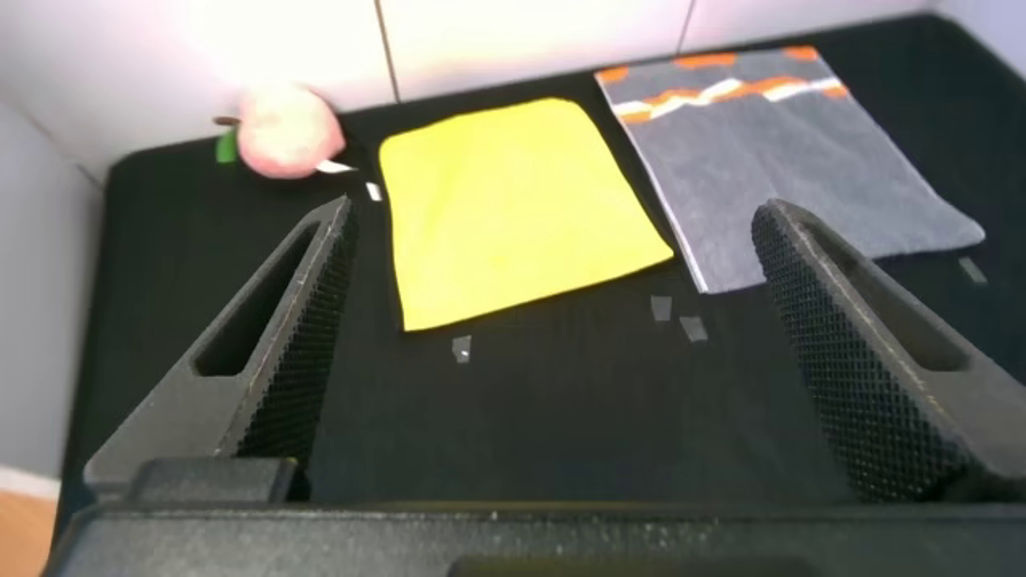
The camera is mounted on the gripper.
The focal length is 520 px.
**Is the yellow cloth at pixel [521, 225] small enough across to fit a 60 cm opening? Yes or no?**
Yes

